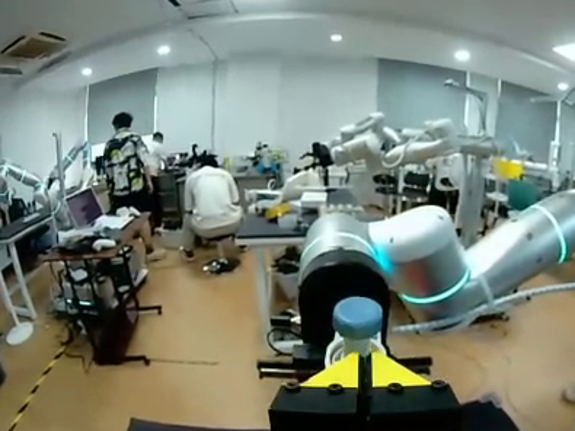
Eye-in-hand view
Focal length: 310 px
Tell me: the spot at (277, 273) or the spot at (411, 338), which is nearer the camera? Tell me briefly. It looks like the spot at (411, 338) is nearer.
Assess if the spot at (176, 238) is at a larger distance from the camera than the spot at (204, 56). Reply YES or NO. NO
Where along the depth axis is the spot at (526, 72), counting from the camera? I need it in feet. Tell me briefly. Somewhere near 11.4 ft.
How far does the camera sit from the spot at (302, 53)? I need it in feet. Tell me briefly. Looks like 14.5 ft.
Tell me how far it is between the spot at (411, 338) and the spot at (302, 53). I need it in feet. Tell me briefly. Just about 14.3 ft.
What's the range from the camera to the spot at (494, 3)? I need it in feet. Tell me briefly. About 6.3 ft.
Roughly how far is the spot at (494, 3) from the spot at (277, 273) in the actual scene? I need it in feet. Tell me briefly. Somewhere around 10.2 ft.
